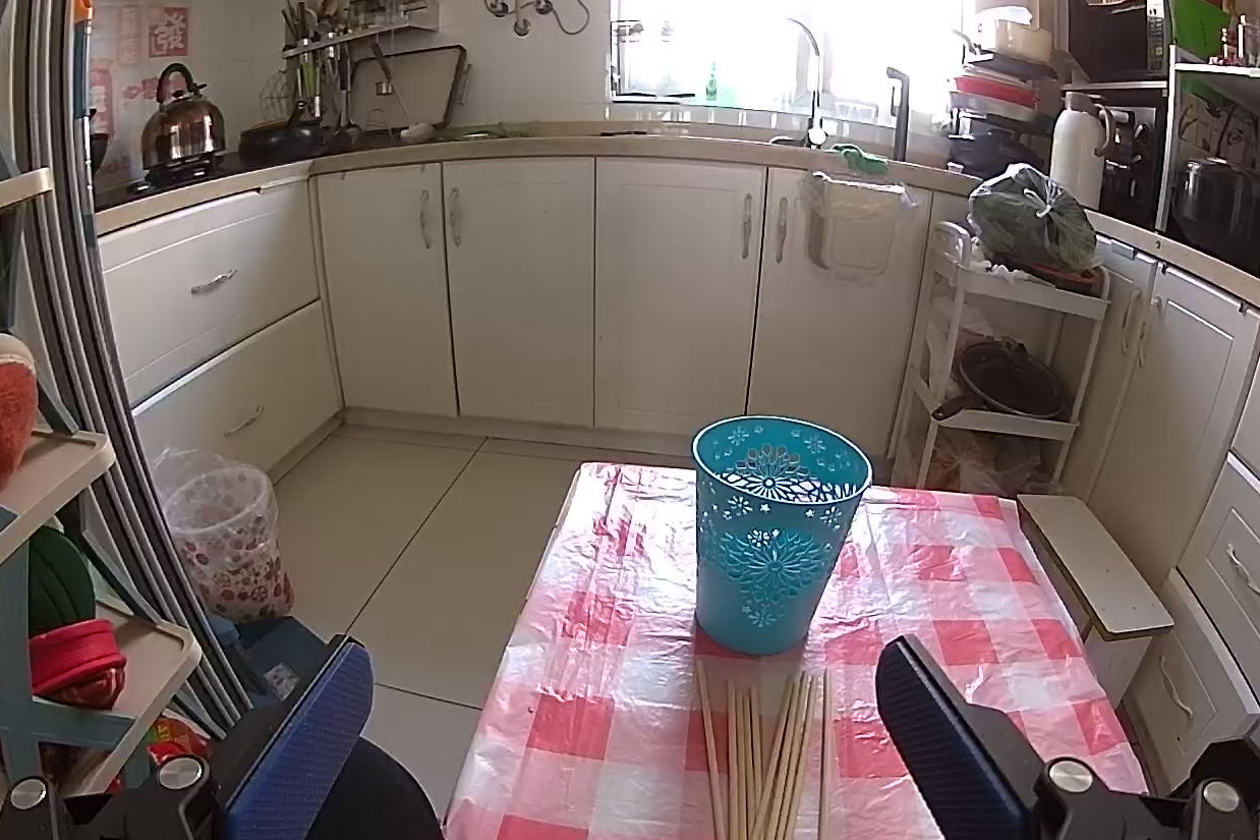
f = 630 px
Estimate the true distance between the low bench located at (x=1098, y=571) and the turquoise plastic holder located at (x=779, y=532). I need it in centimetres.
The distance is about 79.1 centimetres.

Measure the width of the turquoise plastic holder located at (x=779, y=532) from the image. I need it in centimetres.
Just about 11.5 centimetres.

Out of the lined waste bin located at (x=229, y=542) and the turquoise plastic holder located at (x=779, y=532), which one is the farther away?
The lined waste bin is deeper.

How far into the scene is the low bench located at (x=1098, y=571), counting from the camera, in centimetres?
Approximately 79.8 centimetres.

